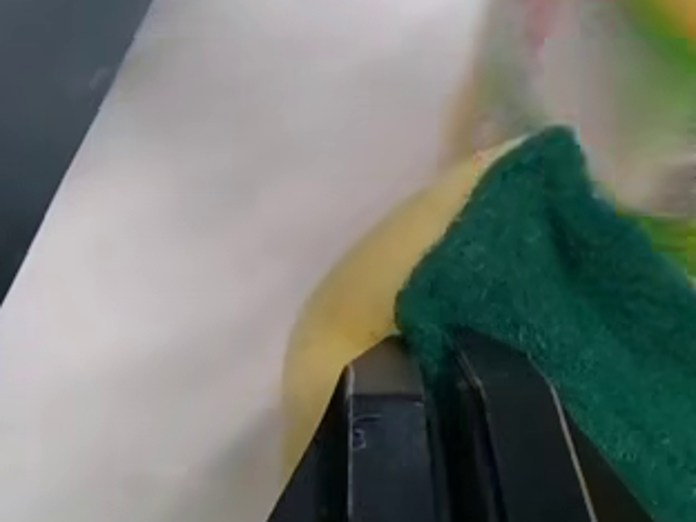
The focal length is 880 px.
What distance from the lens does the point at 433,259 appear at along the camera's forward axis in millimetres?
104

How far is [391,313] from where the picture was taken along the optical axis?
0.105 m

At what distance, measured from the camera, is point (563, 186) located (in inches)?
4.69

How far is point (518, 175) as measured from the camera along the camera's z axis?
0.116 m

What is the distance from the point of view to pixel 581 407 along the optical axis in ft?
0.376

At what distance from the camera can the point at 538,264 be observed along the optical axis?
11.6 centimetres

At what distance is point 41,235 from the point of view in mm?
265

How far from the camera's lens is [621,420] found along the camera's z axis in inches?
4.62

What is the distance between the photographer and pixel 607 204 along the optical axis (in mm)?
122
